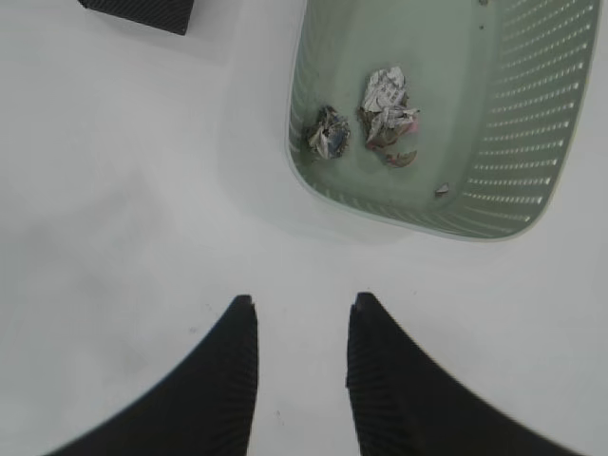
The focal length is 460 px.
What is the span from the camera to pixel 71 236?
318 mm

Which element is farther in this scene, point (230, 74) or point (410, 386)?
point (230, 74)

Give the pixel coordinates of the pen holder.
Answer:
[143,14]

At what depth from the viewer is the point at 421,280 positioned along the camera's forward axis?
34.0 cm

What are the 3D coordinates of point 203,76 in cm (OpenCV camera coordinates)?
(-7.2, -9.4, 33.0)

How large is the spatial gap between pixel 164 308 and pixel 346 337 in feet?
0.423

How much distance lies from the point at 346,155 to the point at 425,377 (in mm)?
263

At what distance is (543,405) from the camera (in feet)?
1.134

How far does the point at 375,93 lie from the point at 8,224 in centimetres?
26.5

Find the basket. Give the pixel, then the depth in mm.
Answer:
[512, 161], 297 mm

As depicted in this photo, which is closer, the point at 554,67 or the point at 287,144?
the point at 287,144

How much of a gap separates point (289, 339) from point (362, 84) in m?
0.190

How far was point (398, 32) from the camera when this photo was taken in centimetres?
34.1

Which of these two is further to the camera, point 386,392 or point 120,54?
point 120,54

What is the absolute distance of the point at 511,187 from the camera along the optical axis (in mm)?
287

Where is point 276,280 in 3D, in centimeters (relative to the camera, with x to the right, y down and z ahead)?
(-2.1, 5.0, 33.0)

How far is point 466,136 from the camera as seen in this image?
0.342 metres

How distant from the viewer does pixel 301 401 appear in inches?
12.99

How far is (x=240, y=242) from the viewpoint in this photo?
329 millimetres
